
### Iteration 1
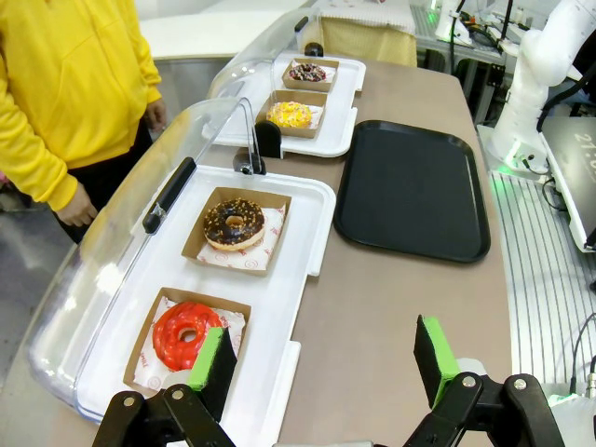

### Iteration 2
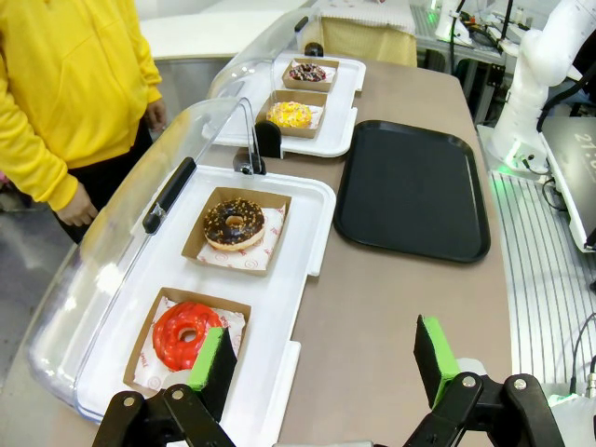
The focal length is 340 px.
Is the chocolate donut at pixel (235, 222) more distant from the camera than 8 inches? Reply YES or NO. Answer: YES
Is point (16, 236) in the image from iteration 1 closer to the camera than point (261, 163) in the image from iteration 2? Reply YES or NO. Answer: NO
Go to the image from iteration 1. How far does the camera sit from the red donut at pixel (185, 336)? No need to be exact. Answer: 16 inches
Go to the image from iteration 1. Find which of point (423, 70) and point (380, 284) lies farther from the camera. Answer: point (423, 70)
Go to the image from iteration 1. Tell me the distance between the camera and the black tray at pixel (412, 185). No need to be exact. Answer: 24 inches
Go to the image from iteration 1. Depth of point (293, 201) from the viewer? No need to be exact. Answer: 22 inches
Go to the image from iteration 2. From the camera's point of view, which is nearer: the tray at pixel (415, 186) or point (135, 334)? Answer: point (135, 334)
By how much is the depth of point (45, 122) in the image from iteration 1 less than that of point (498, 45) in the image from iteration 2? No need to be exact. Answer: 47 inches
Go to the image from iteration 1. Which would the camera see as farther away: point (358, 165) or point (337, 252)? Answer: point (358, 165)
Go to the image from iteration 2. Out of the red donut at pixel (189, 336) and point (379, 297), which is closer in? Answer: the red donut at pixel (189, 336)
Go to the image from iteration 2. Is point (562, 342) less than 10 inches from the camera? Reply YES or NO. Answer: NO
